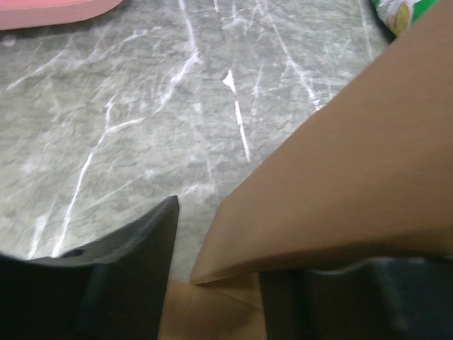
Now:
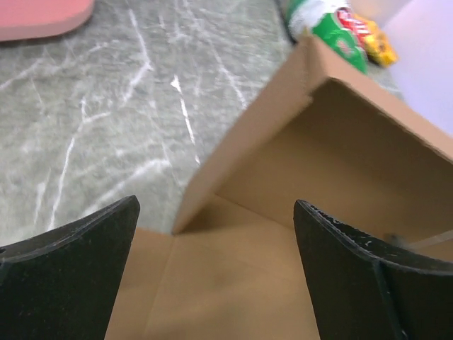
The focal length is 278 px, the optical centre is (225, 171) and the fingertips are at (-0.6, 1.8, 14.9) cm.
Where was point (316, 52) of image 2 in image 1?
out of view
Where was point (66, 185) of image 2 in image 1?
[74, 220]
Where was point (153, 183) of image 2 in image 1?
[191, 218]
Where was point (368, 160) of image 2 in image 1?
out of view
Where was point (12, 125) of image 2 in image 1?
[16, 135]
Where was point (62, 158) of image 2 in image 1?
[74, 181]
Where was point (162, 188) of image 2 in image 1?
[203, 225]
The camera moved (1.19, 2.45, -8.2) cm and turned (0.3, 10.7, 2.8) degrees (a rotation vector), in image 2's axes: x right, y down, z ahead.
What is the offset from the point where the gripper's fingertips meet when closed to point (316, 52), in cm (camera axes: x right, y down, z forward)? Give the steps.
In image 1: out of view, so can't triangulate
Depth ≈ 13.9 cm
Right of the camera = (x − centre x) × depth ÷ focal length = (316 − 225) × 13.9 ÷ 278 = 4.6 cm
Down from the camera = (y − centre y) × depth ÷ focal length = (52 − 171) × 13.9 ÷ 278 = -6.0 cm
From the fingertips = (right, down, depth) − fingertips = (4.6, -6.0, 13.9) − (-0.6, 1.8, 14.9) = (5.2, -7.8, -1.0) cm
Between the fingers? no
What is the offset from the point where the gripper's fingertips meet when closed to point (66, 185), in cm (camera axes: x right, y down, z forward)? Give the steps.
In image 1: (74, 220)
Lens distortion: small
Without the rotation = (74, 220) rotated by (-0.3, -10.7, -2.8) degrees = (1, 238)
Parallax in x = 1 − 66 = -65 px
Pixels from centre = 1 − 225 = -224 px
Depth = (focal length × move right − pixels from centre × move ahead) ÷ parallax = (278 × 1.19 − (-224) × (-8.2)) ÷ (-65) = (330.82 − 1836.8) ÷ (-65) = -1505.98 ÷ (-65) = 23.2 cm
Right of the camera = (x − centre x) × depth ÷ focal length = (66 − 225) × 23.2 ÷ 278 = -13.3 cm
Down from the camera = (y − centre y) × depth ÷ focal length = (185 − 171) × 23.2 ÷ 278 = 1.2 cm
From the fingertips = (right, down, depth) − fingertips = (-13.3, 1.2, 23.2) − (-0.6, 1.8, 14.9) = (-12.7, -0.6, 8.3) cm
Between the fingers? no
